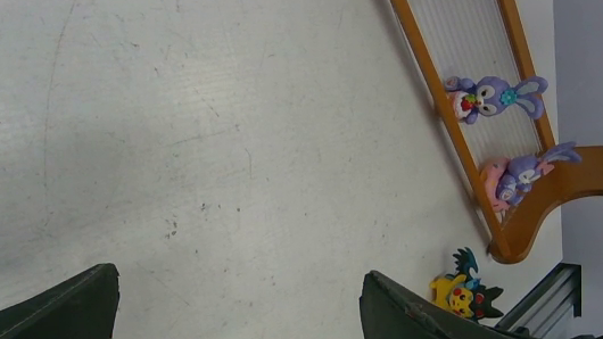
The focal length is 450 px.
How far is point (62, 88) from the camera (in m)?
0.228
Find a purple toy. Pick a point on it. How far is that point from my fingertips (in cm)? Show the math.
Where the fingertips would meet: at (237, 278), depth: about 14.9 cm
Purple toy: at (486, 97), depth: about 41.3 cm
Forward = object depth - fingertip depth = 41.3 - 14.9 = 26.4 cm
Right of the fingertips: about 22.2 cm
Down from the fingertips: about -13.8 cm
Straight-line distance = sqrt(forward^2 + right^2 + down^2) = sqrt(26.4^2 + 22.2^2 + (-13.8)^2) = 37.2 cm
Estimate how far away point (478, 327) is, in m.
0.095
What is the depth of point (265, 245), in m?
0.319
